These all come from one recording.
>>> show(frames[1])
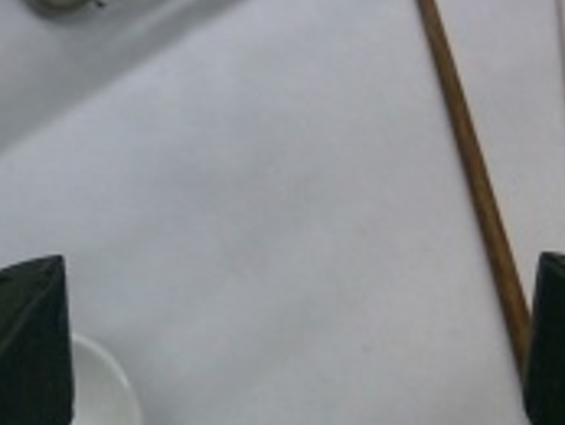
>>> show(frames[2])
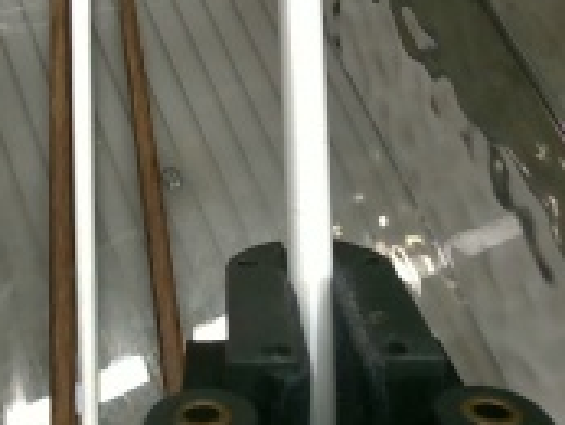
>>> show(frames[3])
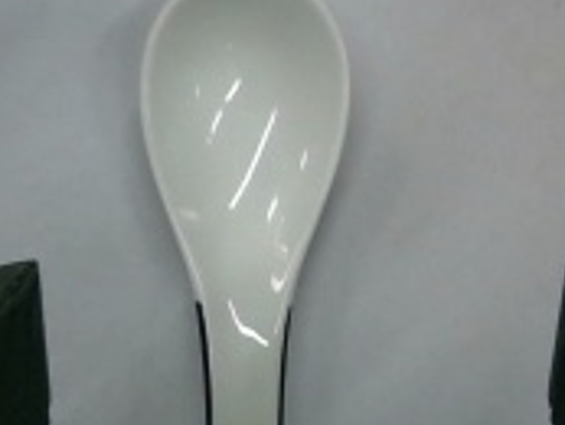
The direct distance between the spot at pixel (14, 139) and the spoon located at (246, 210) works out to 5.2cm.
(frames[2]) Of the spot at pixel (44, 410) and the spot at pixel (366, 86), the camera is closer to the spot at pixel (44, 410).
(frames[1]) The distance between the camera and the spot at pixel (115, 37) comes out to 19.4cm.
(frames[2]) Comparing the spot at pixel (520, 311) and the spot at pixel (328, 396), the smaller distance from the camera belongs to the spot at pixel (328, 396).
